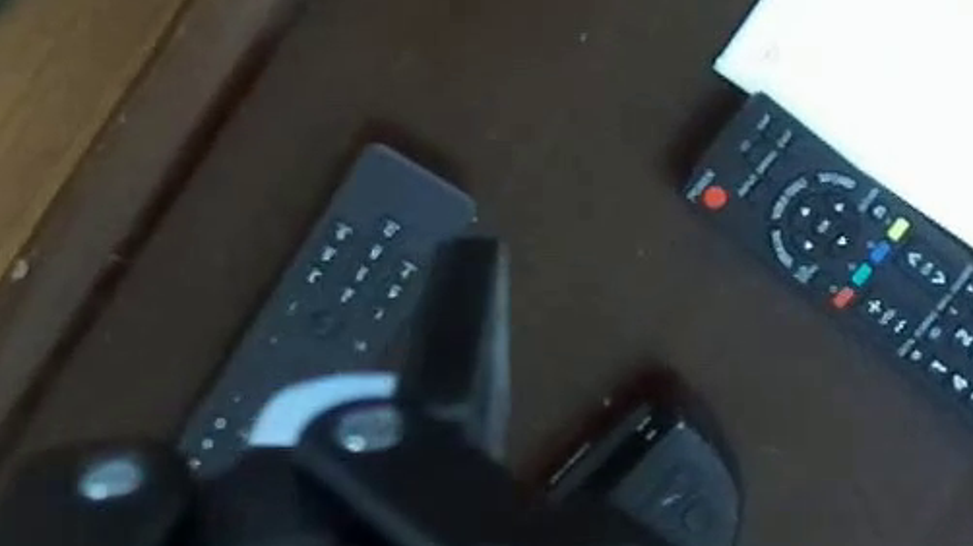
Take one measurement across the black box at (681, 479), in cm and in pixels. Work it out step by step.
True span ≈ 6.0 cm
Edges: (588, 442), (739, 502)
Span in the image = sqrt((739 - 588)^2 + (502 - 442)^2) = 162 px
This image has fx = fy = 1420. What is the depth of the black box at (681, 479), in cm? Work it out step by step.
Depth = focal length * true span / span in the image = 1420 * 6.0 / 162 = 52.6 cm
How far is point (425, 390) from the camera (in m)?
0.124
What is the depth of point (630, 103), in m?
0.528
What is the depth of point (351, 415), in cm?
11.6
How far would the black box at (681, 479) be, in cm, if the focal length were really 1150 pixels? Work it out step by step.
Depth = focal length * true span / span in the image = 1150 * 6.0 / 162 = 42.6 cm
